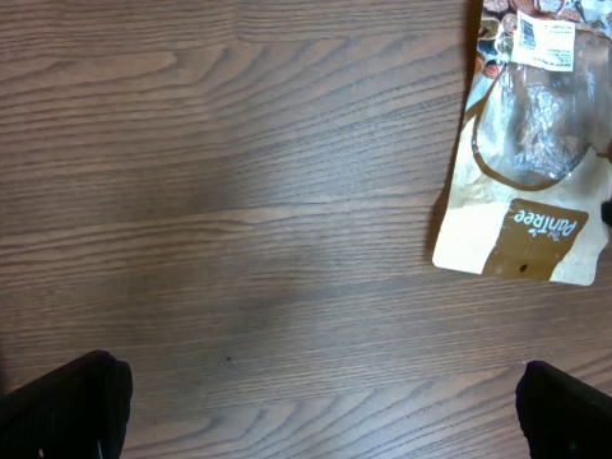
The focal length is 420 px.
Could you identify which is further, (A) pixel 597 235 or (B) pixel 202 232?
(A) pixel 597 235

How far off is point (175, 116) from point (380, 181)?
165mm

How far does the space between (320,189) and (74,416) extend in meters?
0.26

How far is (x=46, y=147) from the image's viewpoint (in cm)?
31.1

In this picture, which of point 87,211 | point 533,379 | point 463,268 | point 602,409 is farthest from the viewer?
point 463,268

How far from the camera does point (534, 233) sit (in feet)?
1.11

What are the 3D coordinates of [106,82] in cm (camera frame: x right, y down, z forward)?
(-14.7, -10.9, 31.1)

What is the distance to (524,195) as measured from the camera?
33.7 centimetres

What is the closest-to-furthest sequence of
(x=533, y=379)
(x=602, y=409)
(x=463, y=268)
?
(x=602, y=409), (x=533, y=379), (x=463, y=268)

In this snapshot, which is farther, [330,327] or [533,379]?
[330,327]

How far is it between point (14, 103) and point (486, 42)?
1.184 ft

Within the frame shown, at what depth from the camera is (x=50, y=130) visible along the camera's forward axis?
0.31m

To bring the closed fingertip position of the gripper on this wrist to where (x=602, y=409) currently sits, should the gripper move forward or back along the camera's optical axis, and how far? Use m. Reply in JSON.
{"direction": "back", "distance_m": 0.028}

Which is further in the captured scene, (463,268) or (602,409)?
(463,268)

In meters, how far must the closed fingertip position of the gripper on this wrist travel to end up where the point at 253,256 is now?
0.24

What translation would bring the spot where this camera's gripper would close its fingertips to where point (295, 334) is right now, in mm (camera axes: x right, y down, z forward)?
(-11, 51, 239)

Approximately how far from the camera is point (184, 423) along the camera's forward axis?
33.4 centimetres

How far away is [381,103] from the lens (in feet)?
1.07

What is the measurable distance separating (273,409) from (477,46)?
1.101 ft

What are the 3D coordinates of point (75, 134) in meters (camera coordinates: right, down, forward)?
(-0.170, -0.070, 0.312)

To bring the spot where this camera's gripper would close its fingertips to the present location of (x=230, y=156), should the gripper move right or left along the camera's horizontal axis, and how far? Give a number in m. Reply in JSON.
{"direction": "left", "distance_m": 0.061}

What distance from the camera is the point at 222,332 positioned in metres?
0.33

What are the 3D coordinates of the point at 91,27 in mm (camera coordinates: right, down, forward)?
(-157, -148, 308)

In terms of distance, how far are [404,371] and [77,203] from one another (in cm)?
29.1

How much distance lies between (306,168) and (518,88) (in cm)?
18.4

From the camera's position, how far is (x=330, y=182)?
0.33 metres

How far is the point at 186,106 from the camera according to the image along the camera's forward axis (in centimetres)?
31.6
